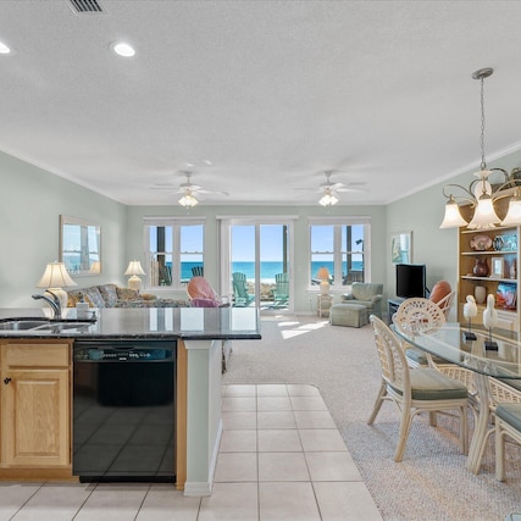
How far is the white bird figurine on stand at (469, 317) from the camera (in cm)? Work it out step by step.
Opposite edges: (470, 295), (470, 340)
Real size ≈ 35.9 cm
Apparent size = 340 - 295 = 45 px
Focal length ≈ 370 px
Distance from the camera = focal length · real size / apparent size = 370 · 35.9 / 45 = 295.2 cm
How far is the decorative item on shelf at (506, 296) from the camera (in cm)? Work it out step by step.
Opposite edges: (506, 282), (506, 309)
Real size ≈ 31.0 cm
Apparent size = 309 - 282 = 27 px
Distance from the camera = focal length · real size / apparent size = 370 · 31.0 / 27 = 424.8 cm
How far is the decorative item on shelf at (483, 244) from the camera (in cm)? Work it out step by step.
Opposite edges: (469, 243), (493, 243)
Real size ≈ 30.0 cm
Apparent size = 493 - 469 = 24 px
Distance from the camera = focal length · real size / apparent size = 370 · 30.0 / 24 = 462.5 cm
